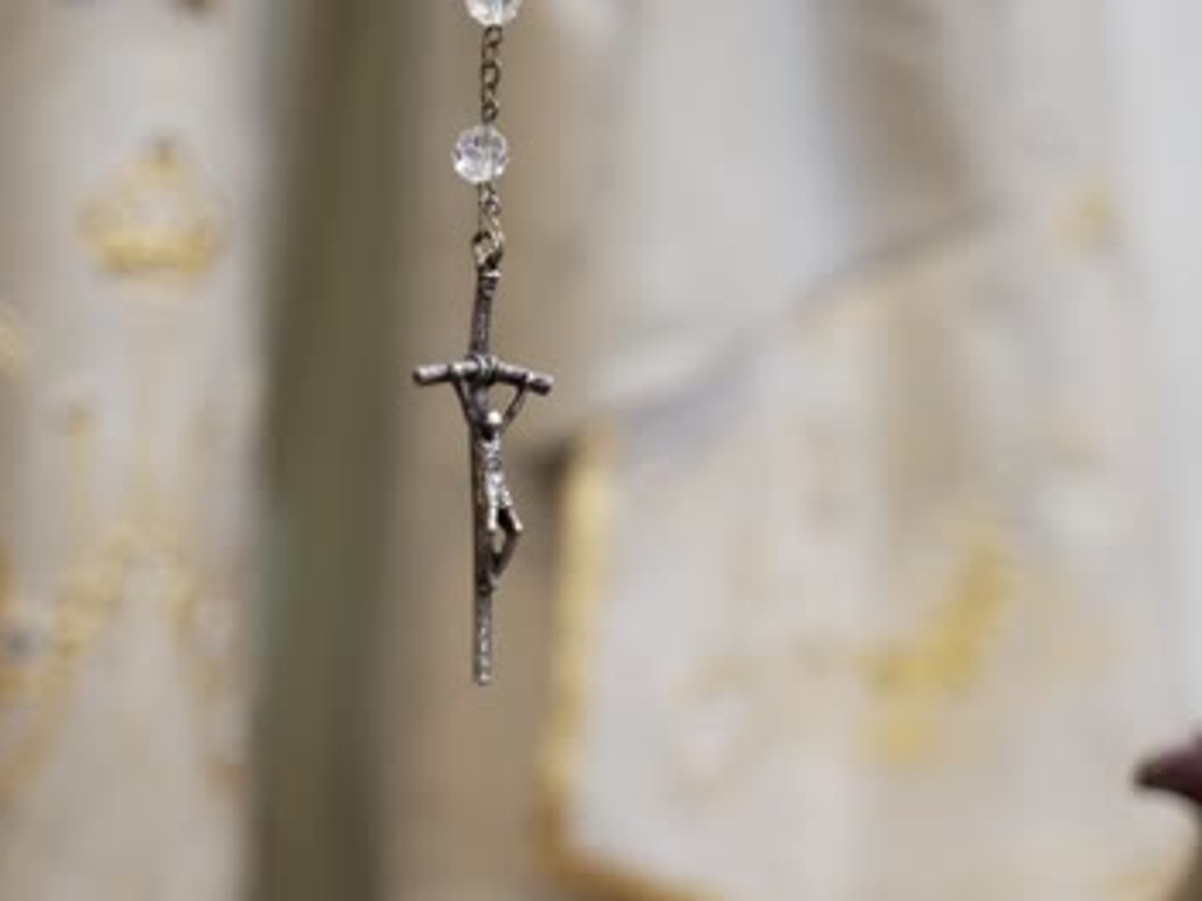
**Question:** how long is the metal cross pendant
Tell me briefly.
**Answer:** It's about 4.8 cm long.

**Question:** Camera distance of the hanging chain near (490,114)? Tell me briefly.
**Answer:** That's 31.3 cm.

